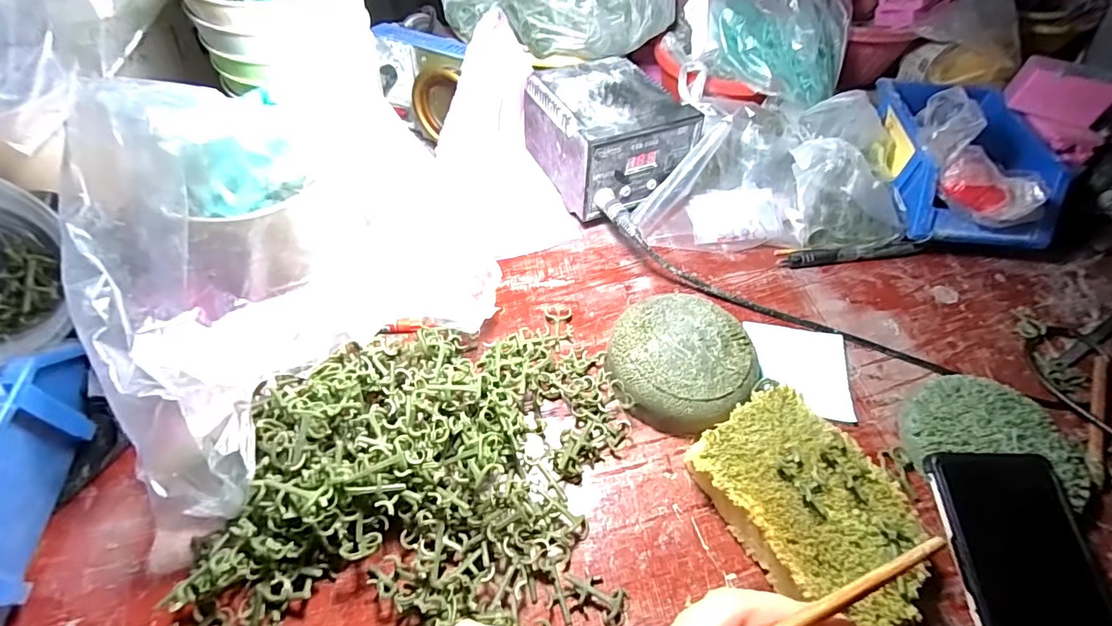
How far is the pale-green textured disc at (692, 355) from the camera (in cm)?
35.6
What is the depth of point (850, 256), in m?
0.444
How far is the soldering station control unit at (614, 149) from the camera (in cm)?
47.1
